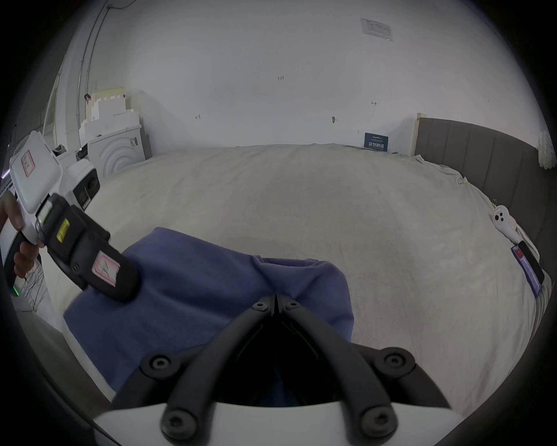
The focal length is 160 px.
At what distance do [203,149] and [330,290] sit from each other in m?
1.196

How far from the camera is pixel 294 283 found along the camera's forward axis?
0.120m

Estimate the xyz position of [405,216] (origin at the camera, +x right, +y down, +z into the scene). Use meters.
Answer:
(0.217, -0.012, 0.228)

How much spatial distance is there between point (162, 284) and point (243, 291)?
0.084m

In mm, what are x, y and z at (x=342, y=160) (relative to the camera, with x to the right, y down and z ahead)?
(215, -213, 509)

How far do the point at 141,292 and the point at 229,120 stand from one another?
1.213 metres

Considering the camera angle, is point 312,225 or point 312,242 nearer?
point 312,242

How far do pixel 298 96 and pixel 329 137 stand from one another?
0.346 meters

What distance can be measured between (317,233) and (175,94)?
5.072 ft

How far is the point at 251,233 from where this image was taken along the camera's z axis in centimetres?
20.8

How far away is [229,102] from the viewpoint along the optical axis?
0.928 m

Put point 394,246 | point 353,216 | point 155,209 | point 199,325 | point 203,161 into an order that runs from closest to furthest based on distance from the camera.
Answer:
point 199,325
point 394,246
point 353,216
point 155,209
point 203,161

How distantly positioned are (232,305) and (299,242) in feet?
0.348

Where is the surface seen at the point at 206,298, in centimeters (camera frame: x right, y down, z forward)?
(-6.2, 6.4, 12.4)

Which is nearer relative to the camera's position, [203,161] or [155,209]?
[155,209]

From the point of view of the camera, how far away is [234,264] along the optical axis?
14.1 cm

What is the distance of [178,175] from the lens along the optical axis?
446 millimetres

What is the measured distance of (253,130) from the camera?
3.351ft

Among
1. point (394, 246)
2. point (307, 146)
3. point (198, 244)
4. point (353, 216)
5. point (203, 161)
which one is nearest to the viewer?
point (198, 244)

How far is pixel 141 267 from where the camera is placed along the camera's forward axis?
0.432ft

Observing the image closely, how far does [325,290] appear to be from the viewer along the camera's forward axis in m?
0.118

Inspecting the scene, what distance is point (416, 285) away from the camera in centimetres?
12.6

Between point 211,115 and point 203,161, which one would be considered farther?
point 211,115
